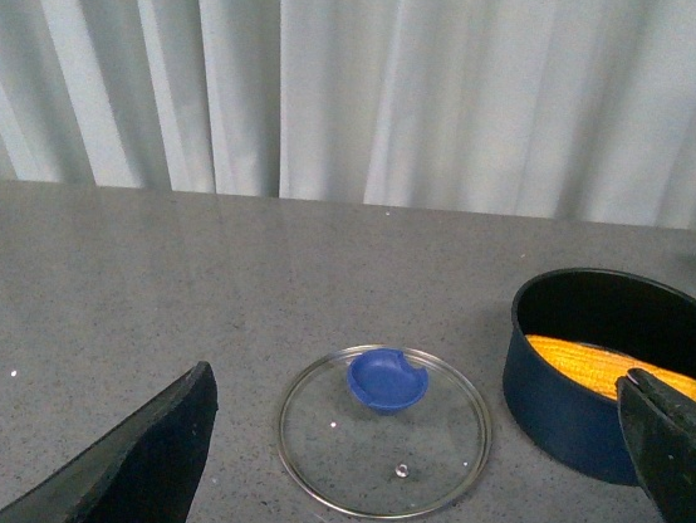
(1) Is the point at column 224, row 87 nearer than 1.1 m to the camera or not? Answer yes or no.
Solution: yes
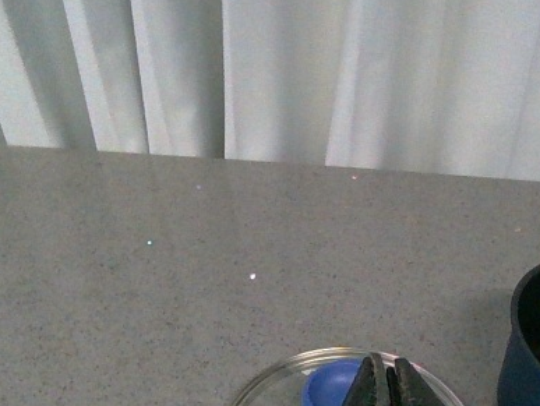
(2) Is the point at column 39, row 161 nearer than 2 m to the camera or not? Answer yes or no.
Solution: yes
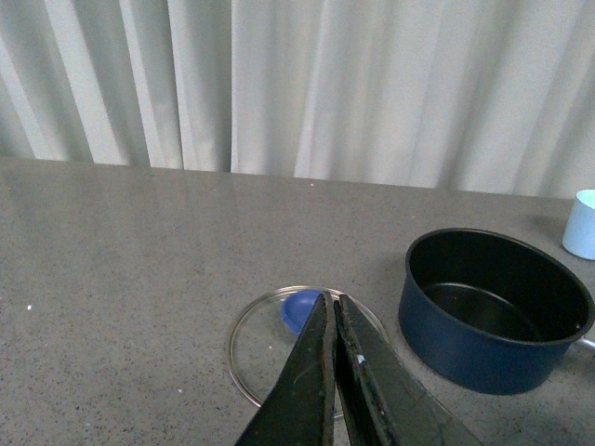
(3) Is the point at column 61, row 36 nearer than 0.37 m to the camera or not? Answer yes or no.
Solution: no
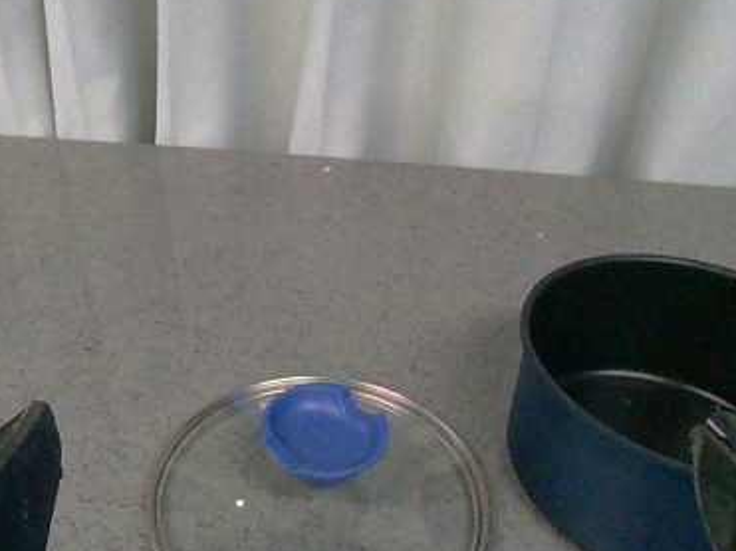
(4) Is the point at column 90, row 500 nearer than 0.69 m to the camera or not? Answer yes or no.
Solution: yes
